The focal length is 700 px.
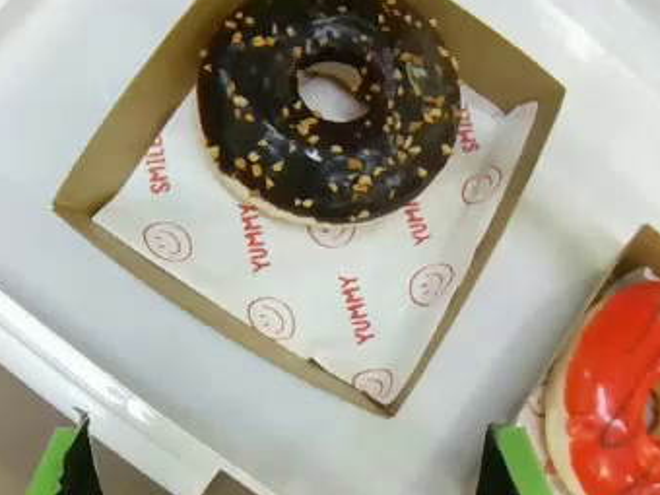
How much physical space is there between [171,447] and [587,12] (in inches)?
10.06

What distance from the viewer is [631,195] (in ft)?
0.941

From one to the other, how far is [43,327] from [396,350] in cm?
11.9

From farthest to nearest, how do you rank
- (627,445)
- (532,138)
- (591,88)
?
(591,88) → (532,138) → (627,445)

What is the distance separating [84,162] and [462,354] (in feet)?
0.496

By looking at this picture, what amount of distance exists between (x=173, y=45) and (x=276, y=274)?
0.283 ft

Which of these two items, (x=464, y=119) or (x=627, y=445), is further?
(x=464, y=119)

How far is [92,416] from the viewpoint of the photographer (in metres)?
0.208

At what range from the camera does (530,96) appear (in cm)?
25.9

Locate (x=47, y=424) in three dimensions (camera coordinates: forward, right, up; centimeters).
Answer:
(22.9, -9.9, -6.3)

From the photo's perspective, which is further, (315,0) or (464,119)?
(464,119)

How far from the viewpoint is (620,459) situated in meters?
0.228

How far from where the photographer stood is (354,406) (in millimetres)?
245

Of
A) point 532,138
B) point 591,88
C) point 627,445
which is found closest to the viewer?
point 627,445

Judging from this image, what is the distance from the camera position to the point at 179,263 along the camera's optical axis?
23.3cm

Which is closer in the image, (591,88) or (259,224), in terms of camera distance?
(259,224)

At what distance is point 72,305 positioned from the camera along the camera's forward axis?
0.227m

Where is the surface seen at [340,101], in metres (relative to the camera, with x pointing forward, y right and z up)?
(0.246, 0.004, 0.052)

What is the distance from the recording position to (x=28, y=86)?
0.767ft

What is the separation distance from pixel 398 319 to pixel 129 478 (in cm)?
11.1

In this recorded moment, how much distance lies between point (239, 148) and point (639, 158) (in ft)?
0.596

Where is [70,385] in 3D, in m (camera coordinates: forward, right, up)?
(0.209, -0.081, -0.044)

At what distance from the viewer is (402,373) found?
9.10 inches
